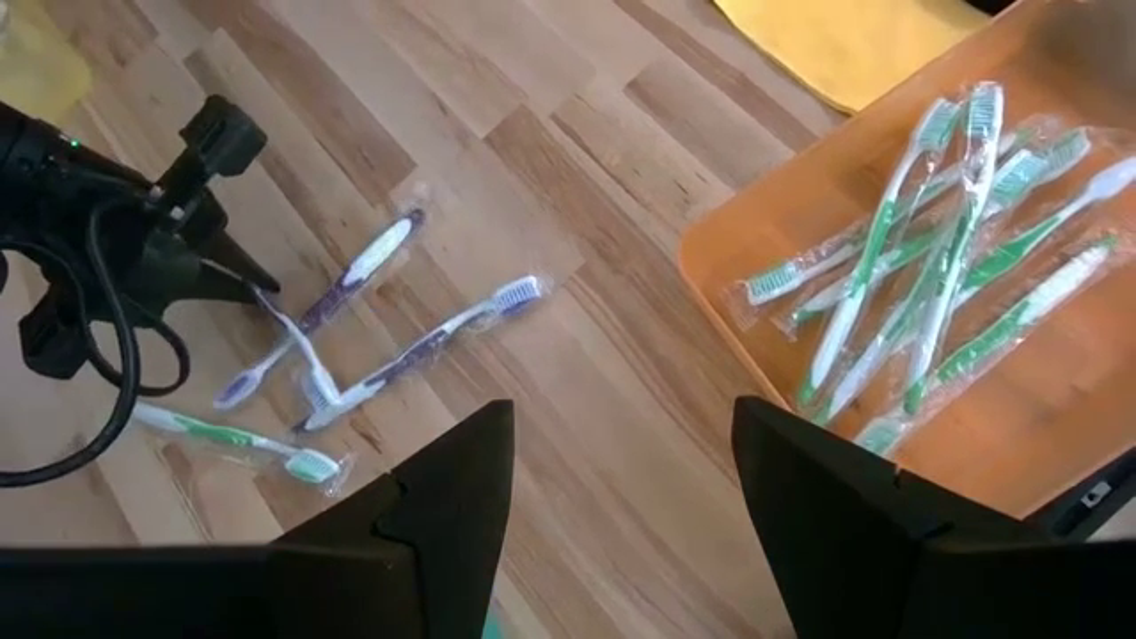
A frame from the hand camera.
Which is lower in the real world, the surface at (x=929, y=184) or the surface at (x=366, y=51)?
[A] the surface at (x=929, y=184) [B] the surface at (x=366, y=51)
B
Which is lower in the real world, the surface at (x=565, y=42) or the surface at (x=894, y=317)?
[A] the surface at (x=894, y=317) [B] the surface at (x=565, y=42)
B
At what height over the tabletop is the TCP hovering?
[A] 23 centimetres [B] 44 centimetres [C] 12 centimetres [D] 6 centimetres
A
